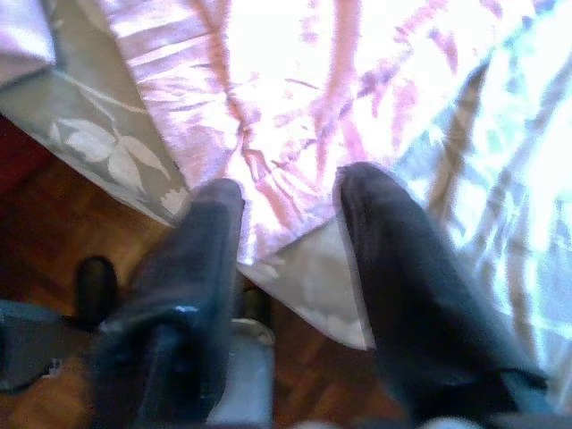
- 40cm: is point (467, 54) farther than that from the camera? (yes/no)
- No
- Can you tell how far point (505, 25) is from the camera (cm)? A rough figure will do.
- 22cm
- Can you tell how far point (285, 37) is from the camera (cm)? A rough figure will do.
- 21cm
- Verify: point (319, 80) has smaller depth from the camera than point (455, 414). (yes/no)
- No
- How far are point (162, 156) and point (505, 25) from each other (cm)? A rough figure will do.
- 23cm
- Looking at this photo, what's the depth of point (162, 156) (cm)? A rough figure will do.
- 23cm
- Would you say point (503, 176) lies more than 14cm from where the camera is? (yes/no)
- Yes
- How much is the distance from point (319, 80) to point (455, 414) (cm)? A rough figure will do.
- 18cm
